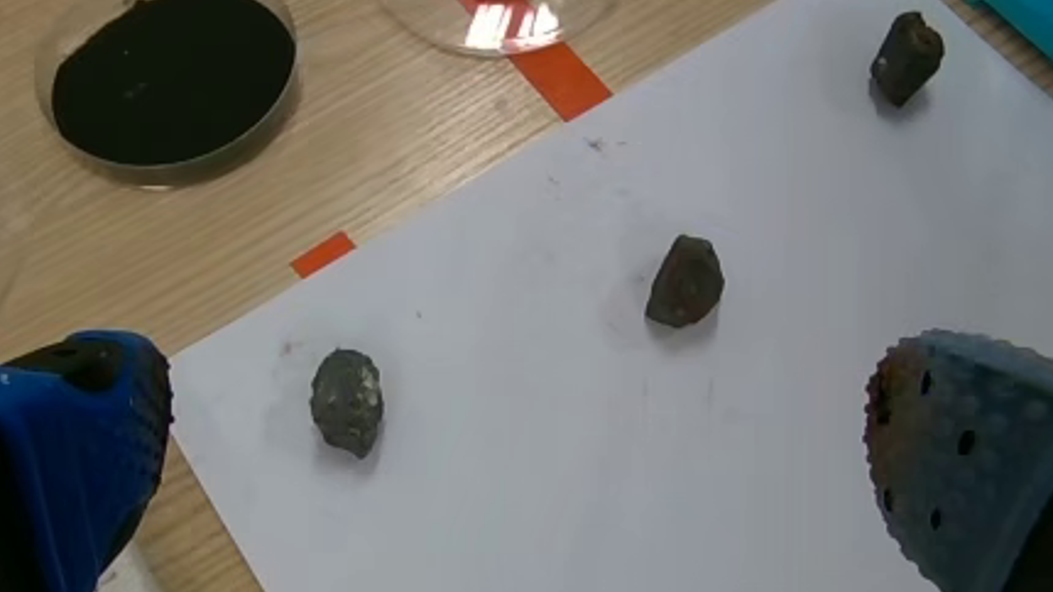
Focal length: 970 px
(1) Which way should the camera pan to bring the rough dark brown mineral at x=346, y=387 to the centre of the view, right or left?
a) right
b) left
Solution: b
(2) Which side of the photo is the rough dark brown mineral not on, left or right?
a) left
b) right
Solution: b
